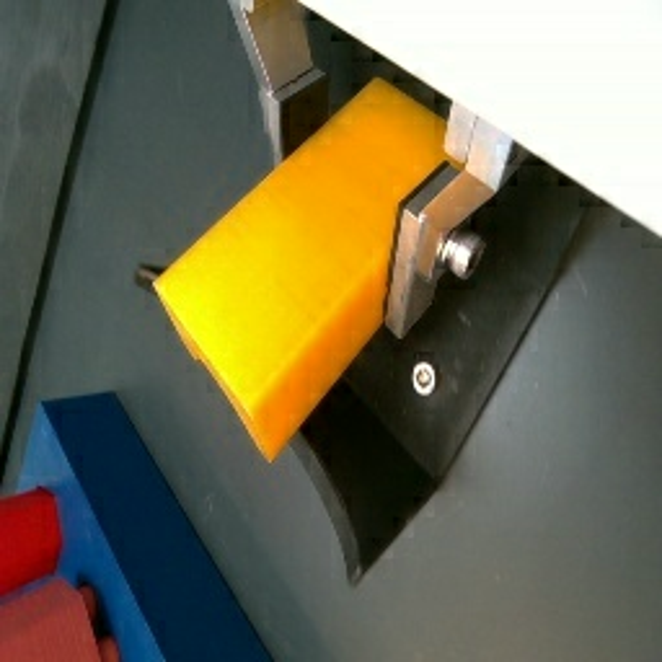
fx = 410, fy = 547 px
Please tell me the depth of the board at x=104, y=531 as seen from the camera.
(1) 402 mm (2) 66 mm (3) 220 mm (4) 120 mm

3

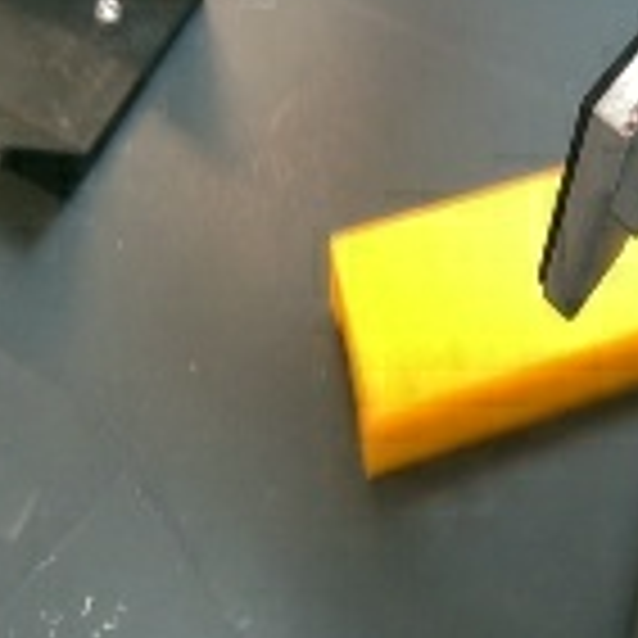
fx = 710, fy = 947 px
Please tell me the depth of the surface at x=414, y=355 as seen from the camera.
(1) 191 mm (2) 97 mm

1

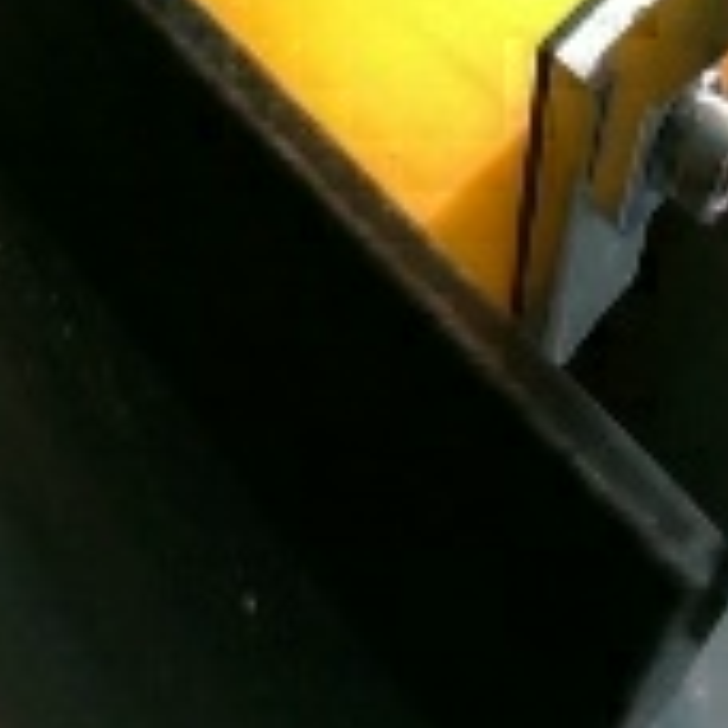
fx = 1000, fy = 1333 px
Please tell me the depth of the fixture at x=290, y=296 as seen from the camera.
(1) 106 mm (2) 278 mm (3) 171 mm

1

